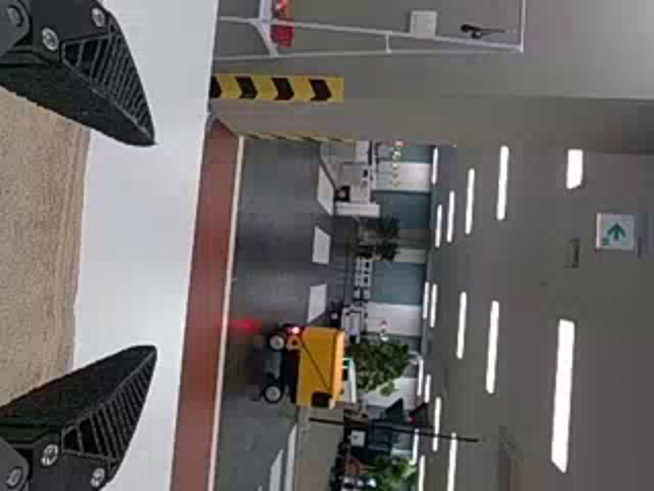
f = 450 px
The depth of the surface at (229, 399) is 3.45 m.
The depth of the surface at (252, 33) is 2.22 m.
The depth of the surface at (325, 346) is 4.32 m.
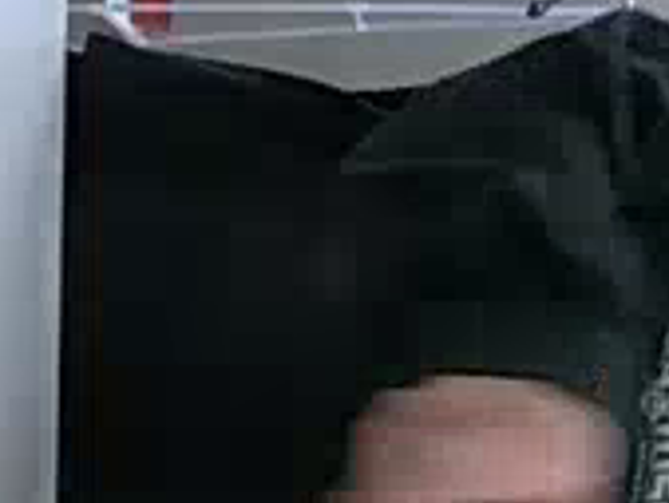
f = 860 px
The depth of the surface at (647, 1) is 2.12 m.
The depth of the surface at (180, 263) is 0.62 m.
The depth of the surface at (318, 449) is 0.64 m.
